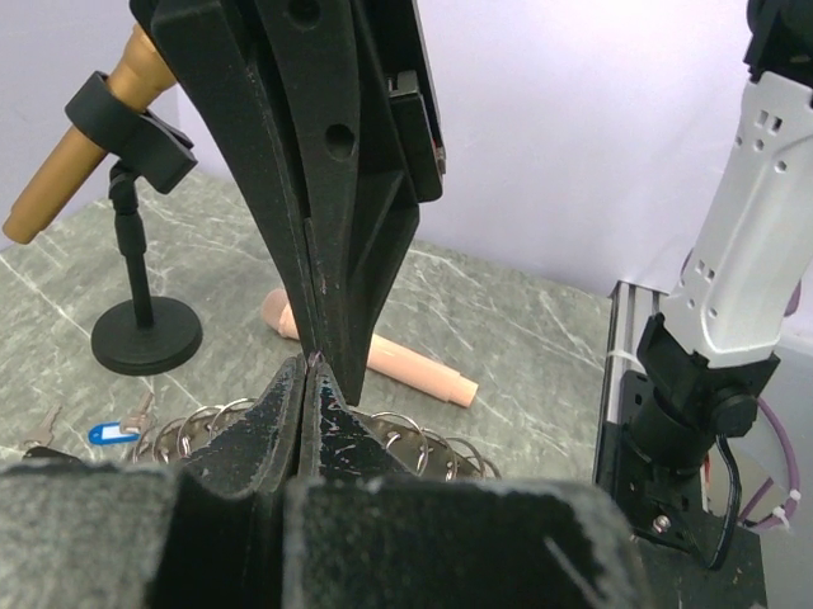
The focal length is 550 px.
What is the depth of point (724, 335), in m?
0.38
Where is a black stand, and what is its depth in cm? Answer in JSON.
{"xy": [149, 330], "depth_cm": 56.2}
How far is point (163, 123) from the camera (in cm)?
44.7
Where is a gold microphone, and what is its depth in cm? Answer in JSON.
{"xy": [141, 76], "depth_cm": 40.4}
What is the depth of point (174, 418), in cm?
49.8
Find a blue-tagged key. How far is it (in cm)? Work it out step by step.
Position in the image: (103, 434)
Edges: (88, 433), (139, 433)
Size in pixels = 139 - 88 = 51 px
Actual size ~ 4.4 cm
Depth = focal length * actual size / size in pixels = 550 * 4.4 / 51 = 47.5 cm
